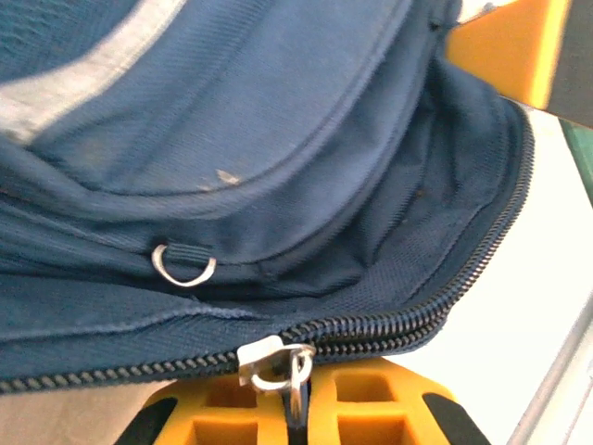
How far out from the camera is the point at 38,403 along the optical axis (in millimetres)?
103

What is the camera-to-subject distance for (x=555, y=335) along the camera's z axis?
0.25 meters

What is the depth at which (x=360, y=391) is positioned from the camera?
72 millimetres

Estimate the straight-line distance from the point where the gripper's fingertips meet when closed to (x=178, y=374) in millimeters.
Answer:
37

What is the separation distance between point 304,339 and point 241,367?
0.01m

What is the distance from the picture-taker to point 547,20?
0.09 metres

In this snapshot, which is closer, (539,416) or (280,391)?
(280,391)

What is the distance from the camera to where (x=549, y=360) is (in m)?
0.24

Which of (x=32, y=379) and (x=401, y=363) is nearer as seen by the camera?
(x=32, y=379)

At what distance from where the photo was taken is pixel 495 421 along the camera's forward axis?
0.661 ft

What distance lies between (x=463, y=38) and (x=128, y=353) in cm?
11.7

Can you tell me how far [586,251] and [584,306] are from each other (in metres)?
0.05

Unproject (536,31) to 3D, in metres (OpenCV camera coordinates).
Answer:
(0.062, -0.048, 0.091)

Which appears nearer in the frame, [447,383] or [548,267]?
[447,383]

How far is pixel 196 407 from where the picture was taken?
0.06m

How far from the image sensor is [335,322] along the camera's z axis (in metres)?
0.07

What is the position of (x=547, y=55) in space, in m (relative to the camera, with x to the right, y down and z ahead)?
(0.065, -0.043, 0.092)

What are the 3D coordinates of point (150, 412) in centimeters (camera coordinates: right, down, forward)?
(-2.4, 3.1, 5.9)

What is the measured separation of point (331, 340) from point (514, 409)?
0.21 m

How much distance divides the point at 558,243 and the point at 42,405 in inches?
13.16

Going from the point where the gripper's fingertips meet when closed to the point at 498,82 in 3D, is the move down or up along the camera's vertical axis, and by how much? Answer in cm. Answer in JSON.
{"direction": "up", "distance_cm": 7.4}

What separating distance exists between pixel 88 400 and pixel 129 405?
0.039ft

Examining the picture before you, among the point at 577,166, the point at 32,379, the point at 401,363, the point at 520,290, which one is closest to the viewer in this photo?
the point at 32,379

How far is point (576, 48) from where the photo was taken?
9.1 centimetres

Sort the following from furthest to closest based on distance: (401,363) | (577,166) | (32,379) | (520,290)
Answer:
(577,166)
(520,290)
(401,363)
(32,379)

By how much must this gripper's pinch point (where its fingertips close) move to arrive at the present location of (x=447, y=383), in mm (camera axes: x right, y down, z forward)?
(79, 49, 95)

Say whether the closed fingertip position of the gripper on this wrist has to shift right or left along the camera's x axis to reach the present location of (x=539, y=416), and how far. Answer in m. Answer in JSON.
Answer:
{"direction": "right", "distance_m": 0.156}
